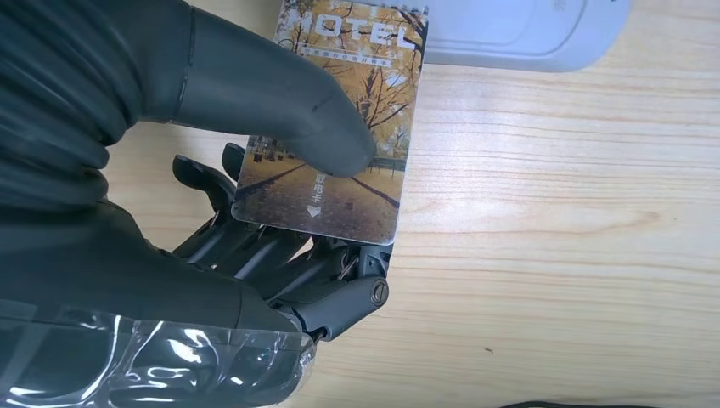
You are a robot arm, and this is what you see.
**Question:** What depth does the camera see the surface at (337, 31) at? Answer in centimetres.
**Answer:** 13.2 cm

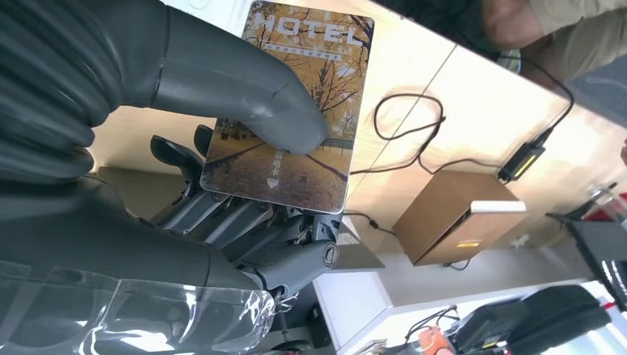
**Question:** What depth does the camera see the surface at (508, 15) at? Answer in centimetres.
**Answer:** 92.1 cm

